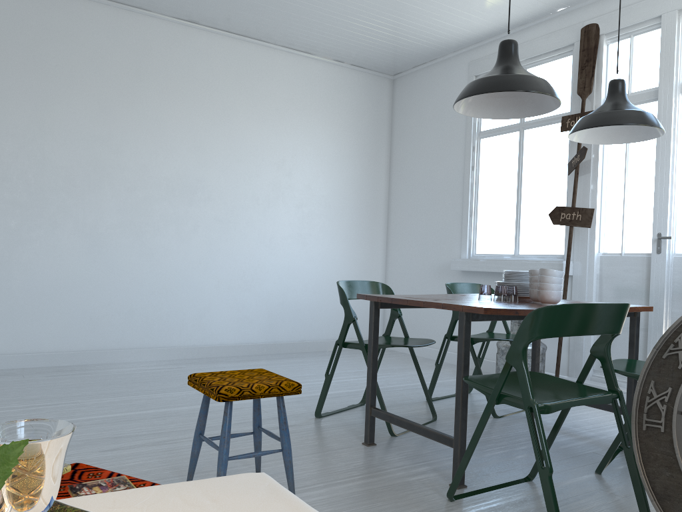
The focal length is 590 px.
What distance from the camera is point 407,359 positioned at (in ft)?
23.3

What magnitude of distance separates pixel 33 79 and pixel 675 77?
226 inches

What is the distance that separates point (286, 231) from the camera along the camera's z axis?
23.5 feet

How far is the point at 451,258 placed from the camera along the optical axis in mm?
6960

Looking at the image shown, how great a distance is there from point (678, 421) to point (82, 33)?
6006 mm

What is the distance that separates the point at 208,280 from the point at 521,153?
3664 mm

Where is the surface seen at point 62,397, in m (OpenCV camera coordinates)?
(-2.14, 1.00, 4.55)

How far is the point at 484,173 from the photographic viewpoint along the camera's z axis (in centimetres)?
665

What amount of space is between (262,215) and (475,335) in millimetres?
3141

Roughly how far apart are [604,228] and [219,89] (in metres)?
4.30

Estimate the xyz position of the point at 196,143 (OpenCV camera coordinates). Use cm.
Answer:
(-159, -136, 652)

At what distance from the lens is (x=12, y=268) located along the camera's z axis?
5573mm

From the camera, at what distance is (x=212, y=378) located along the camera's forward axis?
9.00ft

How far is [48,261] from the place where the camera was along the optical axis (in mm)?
5738

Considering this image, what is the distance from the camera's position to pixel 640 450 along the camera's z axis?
2450 mm

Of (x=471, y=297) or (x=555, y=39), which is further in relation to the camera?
(x=555, y=39)

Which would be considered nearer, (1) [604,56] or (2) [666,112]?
(2) [666,112]

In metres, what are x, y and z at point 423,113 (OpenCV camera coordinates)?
(1.05, -1.94, 7.45)

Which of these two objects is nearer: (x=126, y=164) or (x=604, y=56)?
(x=604, y=56)

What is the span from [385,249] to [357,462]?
4.90 m

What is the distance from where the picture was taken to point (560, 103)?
358cm

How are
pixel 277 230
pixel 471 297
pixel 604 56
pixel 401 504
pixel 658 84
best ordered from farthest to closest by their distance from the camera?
1. pixel 277 230
2. pixel 604 56
3. pixel 658 84
4. pixel 471 297
5. pixel 401 504

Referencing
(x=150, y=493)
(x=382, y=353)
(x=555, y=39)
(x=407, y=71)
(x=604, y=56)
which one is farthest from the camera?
(x=407, y=71)
